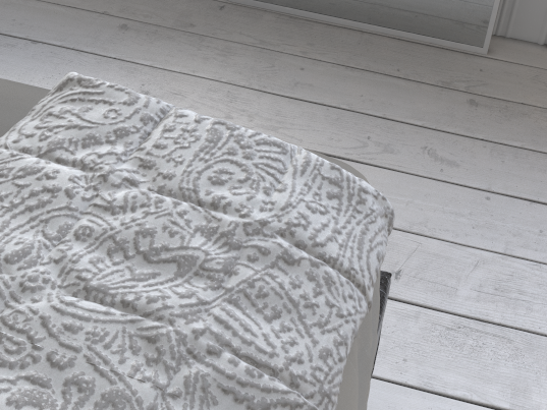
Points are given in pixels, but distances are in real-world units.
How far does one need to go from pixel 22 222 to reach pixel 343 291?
0.93 feet

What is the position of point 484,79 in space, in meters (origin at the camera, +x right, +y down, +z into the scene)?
(0.50, -0.30, 2.10)

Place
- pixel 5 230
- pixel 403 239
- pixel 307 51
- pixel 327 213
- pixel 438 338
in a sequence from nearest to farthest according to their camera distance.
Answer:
pixel 5 230, pixel 327 213, pixel 438 338, pixel 403 239, pixel 307 51

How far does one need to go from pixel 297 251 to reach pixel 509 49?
1.58 meters

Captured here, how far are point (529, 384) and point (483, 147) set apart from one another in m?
0.62

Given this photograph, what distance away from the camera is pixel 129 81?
6.53 ft

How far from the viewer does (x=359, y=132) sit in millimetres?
1909

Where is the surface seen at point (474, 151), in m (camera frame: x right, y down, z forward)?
(0.42, -0.11, 1.89)

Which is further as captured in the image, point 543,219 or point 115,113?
point 543,219

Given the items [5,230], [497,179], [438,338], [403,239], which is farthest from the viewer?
[497,179]

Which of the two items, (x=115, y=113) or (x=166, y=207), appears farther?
(x=115, y=113)

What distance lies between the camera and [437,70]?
211 centimetres

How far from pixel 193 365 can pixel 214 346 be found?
2 cm

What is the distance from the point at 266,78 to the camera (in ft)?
6.68

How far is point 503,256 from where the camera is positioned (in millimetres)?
1655

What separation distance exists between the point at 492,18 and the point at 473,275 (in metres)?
0.79

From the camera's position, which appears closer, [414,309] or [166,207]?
[166,207]

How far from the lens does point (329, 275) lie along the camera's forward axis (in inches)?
31.7

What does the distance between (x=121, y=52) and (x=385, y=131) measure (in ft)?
2.10

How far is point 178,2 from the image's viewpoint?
2.26 m

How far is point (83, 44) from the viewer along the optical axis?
209 cm

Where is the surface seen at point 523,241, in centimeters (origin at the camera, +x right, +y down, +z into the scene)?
(47, 7, 169)

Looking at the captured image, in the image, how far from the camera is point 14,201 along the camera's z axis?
80 cm
